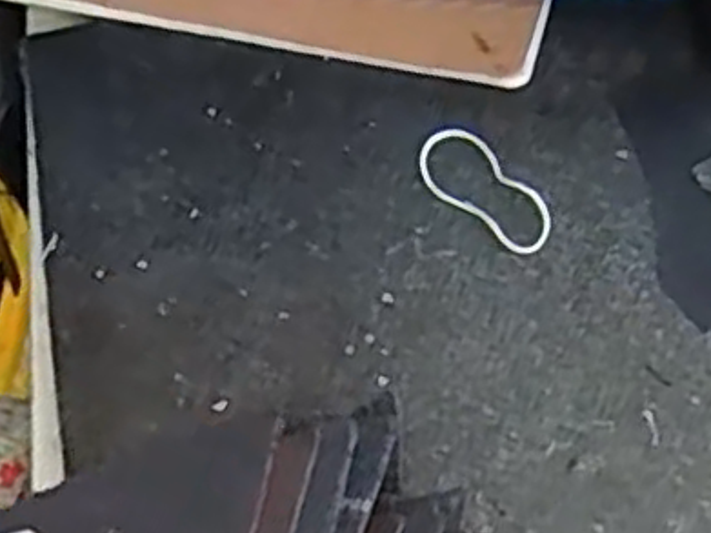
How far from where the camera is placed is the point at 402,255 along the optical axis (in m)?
0.39

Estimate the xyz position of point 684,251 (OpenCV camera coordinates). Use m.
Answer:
(0.118, -0.005, 0.381)

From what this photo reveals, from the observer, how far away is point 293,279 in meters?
0.39

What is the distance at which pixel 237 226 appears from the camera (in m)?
0.40

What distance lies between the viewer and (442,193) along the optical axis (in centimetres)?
40.1

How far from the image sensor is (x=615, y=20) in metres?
0.44

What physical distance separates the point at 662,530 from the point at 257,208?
0.18m

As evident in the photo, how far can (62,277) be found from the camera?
402 mm

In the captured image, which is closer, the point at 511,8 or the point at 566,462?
the point at 566,462

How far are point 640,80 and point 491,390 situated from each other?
0.486ft

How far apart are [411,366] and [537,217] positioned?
0.239ft

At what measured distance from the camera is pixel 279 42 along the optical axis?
0.45 m

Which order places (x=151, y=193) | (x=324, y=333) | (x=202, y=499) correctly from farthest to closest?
(x=151, y=193), (x=324, y=333), (x=202, y=499)

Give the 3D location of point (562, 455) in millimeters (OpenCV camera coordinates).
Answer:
(66, 60, 344)

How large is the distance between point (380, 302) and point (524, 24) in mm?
139

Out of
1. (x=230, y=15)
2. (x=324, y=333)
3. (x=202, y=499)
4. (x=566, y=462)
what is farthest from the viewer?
(x=230, y=15)

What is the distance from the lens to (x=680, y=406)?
350 millimetres

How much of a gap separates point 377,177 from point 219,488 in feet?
0.53

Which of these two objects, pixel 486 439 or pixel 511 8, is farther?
pixel 511 8

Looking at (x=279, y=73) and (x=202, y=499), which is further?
(x=279, y=73)

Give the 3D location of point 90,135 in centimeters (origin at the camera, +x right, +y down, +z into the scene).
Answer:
(-10.1, -5.1, 43.2)

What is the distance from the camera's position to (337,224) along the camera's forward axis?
402mm

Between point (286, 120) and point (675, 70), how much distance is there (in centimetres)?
15.6
